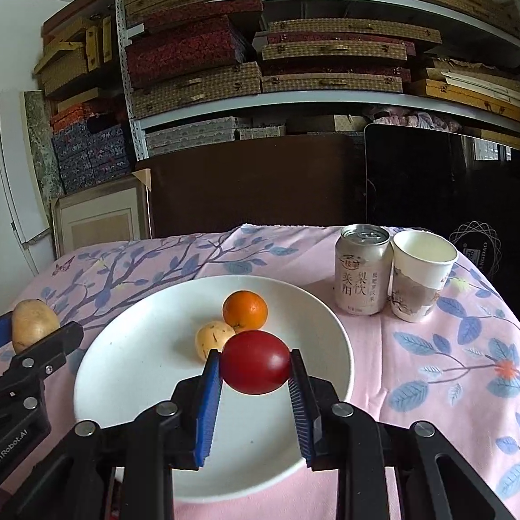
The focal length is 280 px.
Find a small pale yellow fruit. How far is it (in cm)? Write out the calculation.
Location: (211, 339)
Endpoints: (195, 347), (232, 327)
Size in pixels = √((232 − 195)² + (347 − 327)²) = 42 px
Actual size ≈ 3.9 cm
Depth = focal length × actual size / size in pixels = 280 × 3.9 / 42 = 26.0 cm
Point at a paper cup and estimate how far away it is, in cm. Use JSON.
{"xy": [422, 274], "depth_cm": 23.2}
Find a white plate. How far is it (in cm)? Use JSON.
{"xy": [111, 386], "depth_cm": 23.5}
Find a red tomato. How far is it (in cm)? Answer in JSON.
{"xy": [255, 364], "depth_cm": 10.6}
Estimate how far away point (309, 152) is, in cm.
90.8
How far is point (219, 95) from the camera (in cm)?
84.5
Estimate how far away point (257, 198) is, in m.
1.026
